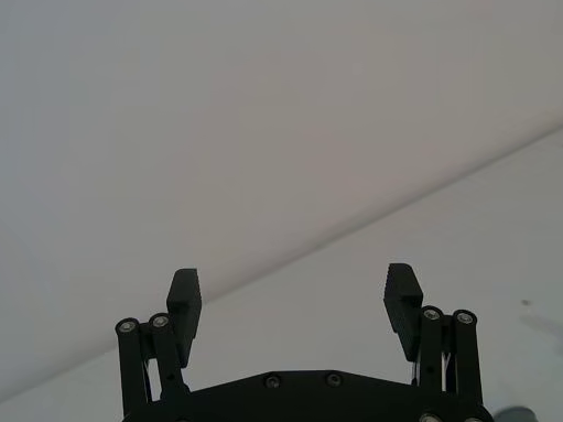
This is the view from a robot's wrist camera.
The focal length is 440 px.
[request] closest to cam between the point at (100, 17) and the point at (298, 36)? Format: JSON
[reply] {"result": "point at (100, 17)"}
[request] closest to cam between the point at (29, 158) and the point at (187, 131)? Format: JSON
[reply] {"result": "point at (29, 158)"}
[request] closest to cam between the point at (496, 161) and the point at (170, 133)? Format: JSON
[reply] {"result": "point at (170, 133)"}
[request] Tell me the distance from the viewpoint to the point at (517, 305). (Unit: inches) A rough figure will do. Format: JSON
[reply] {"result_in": 12}
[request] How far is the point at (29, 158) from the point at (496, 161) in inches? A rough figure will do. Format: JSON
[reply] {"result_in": 19}
